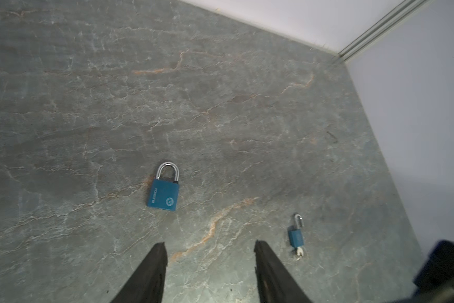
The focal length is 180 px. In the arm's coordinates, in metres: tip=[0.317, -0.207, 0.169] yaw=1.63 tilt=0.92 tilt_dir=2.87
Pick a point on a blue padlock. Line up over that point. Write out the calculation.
Blue padlock: pixel (164, 193)
Spot straight below the gripper: (158, 240)
Error right in the picture ≈ 0.000 m
Error up in the picture ≈ 0.054 m
Picture right, in the arm's axes = (cos(yaw), sin(yaw)) = (cos(1.63), sin(1.63)) = (-0.059, 0.998)
Picture up, in the arm's axes = (-sin(yaw), cos(yaw)) = (-0.998, -0.059)
Move = error right × picture right + error up × picture up = 0.000 × (-0.059, 0.998) + 0.054 × (-0.998, -0.059) = (-0.054, -0.003) m
New position = tip + move = (0.317, -0.207) + (-0.054, -0.003) = (0.263, -0.210) m
Length of the move = √((-0.054)² + (-0.003)²) = 0.054 m
Lined up before the move (within 0.02 m)? 0.054 ≥ 0.02, so no
